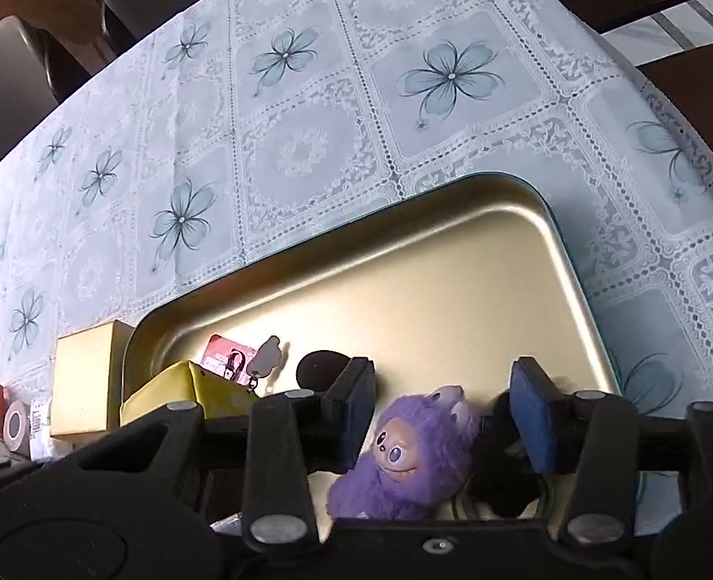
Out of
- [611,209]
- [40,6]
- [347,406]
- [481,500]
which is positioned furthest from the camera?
[40,6]

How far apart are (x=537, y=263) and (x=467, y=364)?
6.9 centimetres

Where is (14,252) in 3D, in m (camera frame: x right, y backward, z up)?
(-0.454, -0.608, 0.038)

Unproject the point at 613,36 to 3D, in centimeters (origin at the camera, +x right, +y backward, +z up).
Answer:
(67.2, -121.0, 67.5)

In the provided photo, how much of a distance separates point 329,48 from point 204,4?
0.284 meters

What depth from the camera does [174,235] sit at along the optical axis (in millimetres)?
451

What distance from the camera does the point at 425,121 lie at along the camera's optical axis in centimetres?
37.2

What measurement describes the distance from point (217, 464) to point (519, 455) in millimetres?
173

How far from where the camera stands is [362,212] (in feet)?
1.202

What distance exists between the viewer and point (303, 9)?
50.6cm

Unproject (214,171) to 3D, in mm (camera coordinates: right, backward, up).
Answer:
(-128, -459, 101)

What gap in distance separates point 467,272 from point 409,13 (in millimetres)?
263

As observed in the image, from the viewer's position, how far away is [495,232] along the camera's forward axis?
308 millimetres

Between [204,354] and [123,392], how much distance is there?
6.8 cm

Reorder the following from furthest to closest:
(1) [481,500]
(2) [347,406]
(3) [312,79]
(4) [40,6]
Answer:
1. (4) [40,6]
2. (3) [312,79]
3. (1) [481,500]
4. (2) [347,406]

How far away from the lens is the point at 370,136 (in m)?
0.391

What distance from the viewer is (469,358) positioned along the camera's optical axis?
0.291 meters

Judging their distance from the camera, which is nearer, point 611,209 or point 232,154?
point 611,209

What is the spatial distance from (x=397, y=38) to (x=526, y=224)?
0.223 meters

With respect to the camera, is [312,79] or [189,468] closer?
[189,468]

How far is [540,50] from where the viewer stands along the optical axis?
35.1cm

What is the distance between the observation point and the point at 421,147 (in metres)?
0.364

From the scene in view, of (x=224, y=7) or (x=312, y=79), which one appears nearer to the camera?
(x=312, y=79)
